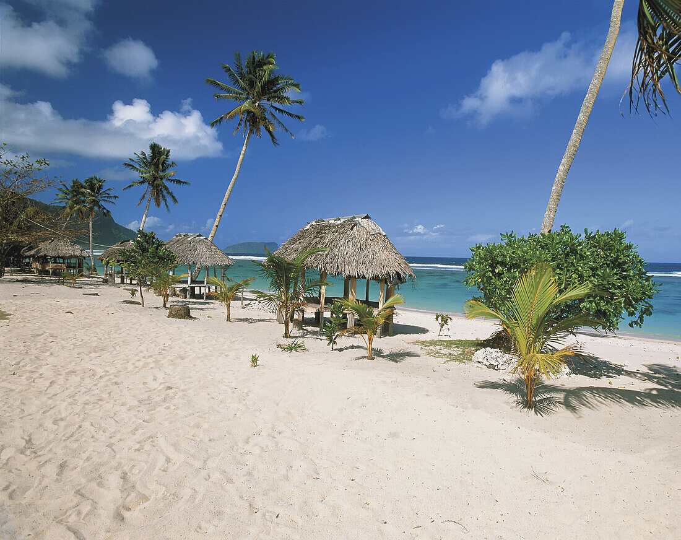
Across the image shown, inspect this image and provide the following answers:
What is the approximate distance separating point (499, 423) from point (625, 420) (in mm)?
1766

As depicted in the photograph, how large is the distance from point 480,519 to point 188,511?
2394 mm

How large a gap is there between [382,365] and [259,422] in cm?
324

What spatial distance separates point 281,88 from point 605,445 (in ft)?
69.4

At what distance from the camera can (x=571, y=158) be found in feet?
26.4

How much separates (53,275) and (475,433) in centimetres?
3420

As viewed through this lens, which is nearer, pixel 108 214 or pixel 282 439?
pixel 282 439

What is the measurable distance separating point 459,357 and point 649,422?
3.84m

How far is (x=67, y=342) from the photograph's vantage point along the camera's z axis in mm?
6809

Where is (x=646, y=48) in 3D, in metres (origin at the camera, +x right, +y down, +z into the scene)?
(3.28, -2.38, 3.47)

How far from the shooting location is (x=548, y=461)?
3469 mm

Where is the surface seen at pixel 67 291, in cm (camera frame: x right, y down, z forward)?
(-1321, 103, 1559)

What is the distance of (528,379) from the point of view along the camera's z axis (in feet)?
15.3

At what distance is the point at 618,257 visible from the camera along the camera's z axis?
255 inches

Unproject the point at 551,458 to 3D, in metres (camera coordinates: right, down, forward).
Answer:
(2.31, 2.06, 3.53)

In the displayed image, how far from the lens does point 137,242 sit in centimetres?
1636

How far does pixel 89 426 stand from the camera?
12.4 feet

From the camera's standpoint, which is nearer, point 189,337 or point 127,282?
point 189,337

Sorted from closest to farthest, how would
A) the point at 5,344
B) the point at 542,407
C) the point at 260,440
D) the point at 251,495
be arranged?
the point at 251,495
the point at 260,440
the point at 542,407
the point at 5,344

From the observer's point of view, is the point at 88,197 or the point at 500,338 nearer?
the point at 500,338

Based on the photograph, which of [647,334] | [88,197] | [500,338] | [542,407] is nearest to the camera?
[542,407]

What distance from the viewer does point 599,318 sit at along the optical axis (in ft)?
21.7

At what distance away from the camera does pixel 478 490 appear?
9.91 feet
